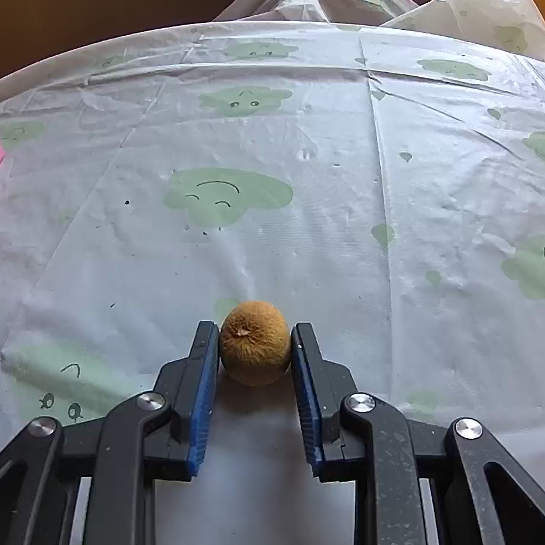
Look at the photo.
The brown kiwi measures 0.02 m across.
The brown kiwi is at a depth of 0.11 m.
